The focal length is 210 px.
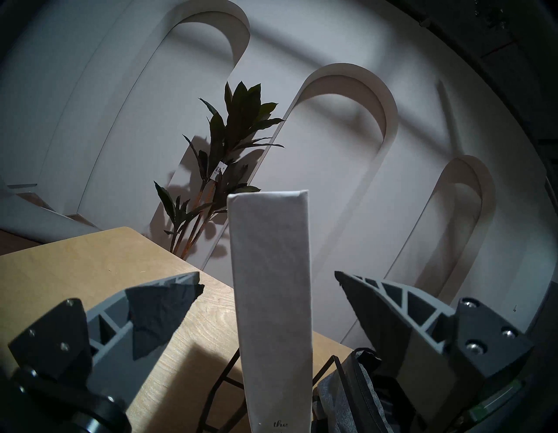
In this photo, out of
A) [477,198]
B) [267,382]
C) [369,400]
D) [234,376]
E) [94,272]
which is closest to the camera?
[267,382]

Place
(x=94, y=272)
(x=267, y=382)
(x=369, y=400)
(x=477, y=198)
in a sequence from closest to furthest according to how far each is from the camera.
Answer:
(x=267, y=382), (x=369, y=400), (x=94, y=272), (x=477, y=198)

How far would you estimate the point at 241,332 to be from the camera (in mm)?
107

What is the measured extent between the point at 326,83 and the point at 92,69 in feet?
6.441

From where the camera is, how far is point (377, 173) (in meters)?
1.531

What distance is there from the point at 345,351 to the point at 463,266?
1.959m

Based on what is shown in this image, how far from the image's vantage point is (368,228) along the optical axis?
61.83 inches

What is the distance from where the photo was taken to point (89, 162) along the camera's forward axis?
5.146 feet

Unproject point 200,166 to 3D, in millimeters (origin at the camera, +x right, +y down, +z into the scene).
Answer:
(-482, -316, 1370)

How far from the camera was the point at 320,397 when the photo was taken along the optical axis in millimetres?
306

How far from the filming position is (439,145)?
4.973 feet

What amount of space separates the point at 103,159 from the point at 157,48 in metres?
1.062

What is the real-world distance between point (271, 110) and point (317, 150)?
626mm

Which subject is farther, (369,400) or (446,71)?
(446,71)

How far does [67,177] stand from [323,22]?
2.403m

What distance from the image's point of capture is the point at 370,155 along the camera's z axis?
1.698 meters

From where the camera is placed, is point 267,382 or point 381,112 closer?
point 267,382

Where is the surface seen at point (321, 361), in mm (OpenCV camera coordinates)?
(109, 335, 450)

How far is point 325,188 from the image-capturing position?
1.720 m

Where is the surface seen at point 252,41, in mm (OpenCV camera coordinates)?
(-161, -1270, 1403)

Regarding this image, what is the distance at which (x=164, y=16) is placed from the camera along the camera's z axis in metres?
1.353

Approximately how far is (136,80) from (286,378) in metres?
2.243

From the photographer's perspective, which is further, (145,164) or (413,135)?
(145,164)
